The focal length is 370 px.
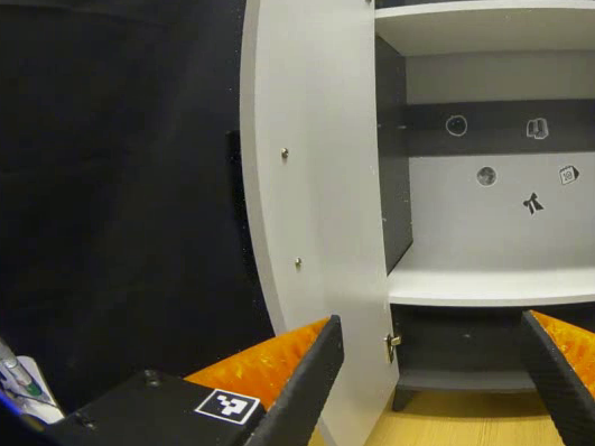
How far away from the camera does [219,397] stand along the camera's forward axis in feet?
0.312

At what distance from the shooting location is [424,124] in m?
0.630

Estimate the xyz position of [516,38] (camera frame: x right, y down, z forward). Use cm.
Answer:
(33.6, -33.9, 42.5)

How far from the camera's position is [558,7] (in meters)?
0.274

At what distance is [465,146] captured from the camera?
0.604 m

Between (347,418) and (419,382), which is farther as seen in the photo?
(419,382)

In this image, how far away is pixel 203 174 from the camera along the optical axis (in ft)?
3.269

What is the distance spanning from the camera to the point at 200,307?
1042 mm

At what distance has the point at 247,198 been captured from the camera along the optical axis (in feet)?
0.829

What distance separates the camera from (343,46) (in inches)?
13.09

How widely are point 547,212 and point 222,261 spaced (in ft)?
2.932

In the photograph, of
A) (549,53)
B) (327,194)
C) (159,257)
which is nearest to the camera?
(327,194)

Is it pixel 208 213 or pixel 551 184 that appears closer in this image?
pixel 551 184

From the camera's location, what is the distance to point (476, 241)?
653 mm

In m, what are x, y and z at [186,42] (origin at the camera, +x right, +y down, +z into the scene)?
(-0.352, -0.520, 0.847)

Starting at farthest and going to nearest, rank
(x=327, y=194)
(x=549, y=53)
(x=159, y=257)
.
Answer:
(x=159, y=257) → (x=549, y=53) → (x=327, y=194)

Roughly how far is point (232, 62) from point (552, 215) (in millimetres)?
980

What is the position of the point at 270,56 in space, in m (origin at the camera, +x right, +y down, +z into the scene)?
(-0.028, -0.133, 0.237)

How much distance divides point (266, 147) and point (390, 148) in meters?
0.346

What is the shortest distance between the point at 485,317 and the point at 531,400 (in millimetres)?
232

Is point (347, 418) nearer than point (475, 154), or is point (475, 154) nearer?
point (347, 418)

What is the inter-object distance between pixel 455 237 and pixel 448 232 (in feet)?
0.058

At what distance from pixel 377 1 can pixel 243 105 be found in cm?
32.9
